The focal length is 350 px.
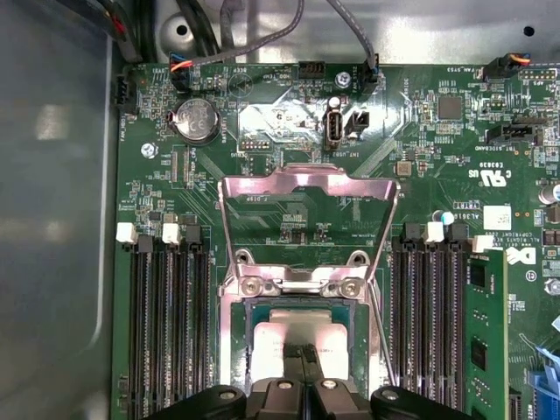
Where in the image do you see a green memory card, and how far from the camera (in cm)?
(486, 332), 14.2 cm

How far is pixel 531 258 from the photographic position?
0.536 feet

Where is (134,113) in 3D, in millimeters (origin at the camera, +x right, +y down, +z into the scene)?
(-73, -50, 171)

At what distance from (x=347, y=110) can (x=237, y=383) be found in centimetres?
14.1

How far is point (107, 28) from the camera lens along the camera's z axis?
0.465ft

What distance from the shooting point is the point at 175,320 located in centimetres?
16.4

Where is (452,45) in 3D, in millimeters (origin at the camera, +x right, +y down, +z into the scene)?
(92, -89, 182)

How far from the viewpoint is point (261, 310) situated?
16.0 centimetres

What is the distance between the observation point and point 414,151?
0.166m

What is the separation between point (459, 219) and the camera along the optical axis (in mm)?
165

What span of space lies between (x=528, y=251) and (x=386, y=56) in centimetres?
12.1

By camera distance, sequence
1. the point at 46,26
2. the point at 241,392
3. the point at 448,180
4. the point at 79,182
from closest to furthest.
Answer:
the point at 241,392
the point at 46,26
the point at 79,182
the point at 448,180

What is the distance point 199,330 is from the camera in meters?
0.164

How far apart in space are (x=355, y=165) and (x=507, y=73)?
0.082 m

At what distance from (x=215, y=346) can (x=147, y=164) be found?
0.310 feet

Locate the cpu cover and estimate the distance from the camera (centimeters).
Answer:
[307,181], 11.7 centimeters

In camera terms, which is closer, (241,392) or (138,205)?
(241,392)

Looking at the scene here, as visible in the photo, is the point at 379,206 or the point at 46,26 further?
the point at 379,206

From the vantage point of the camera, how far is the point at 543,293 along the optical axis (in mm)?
163
